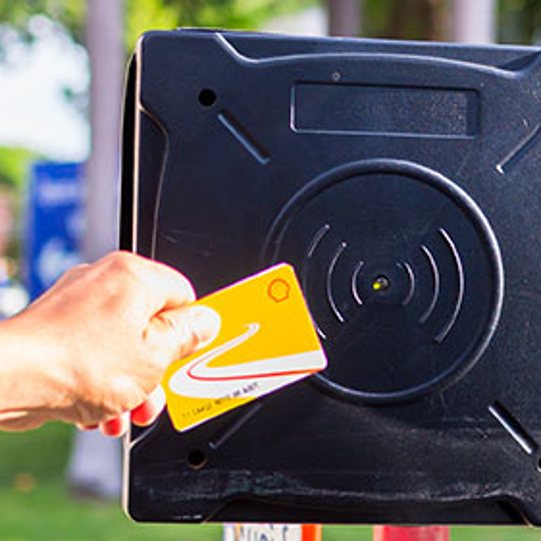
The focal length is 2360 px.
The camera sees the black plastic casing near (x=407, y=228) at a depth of 118.2 cm.
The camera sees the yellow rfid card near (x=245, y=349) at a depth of 117.2 cm.
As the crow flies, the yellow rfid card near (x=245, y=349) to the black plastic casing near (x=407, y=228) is 10.1 cm.
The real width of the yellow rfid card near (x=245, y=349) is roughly 6.0 cm.
